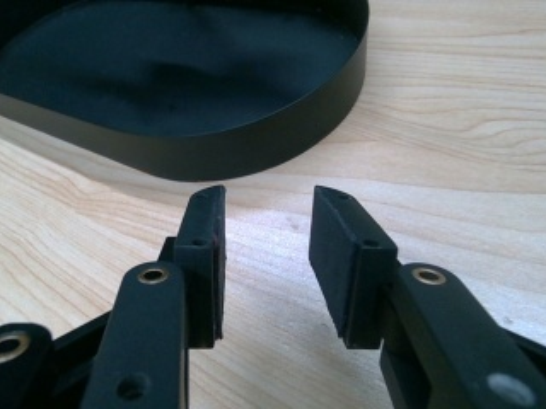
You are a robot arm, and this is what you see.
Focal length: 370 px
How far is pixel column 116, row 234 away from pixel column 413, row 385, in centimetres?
Approximately 13.5 cm.
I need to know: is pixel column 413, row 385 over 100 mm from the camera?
no
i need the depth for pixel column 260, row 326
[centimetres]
About 12.9 cm from the camera.
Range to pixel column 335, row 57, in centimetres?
20.6 cm or so.
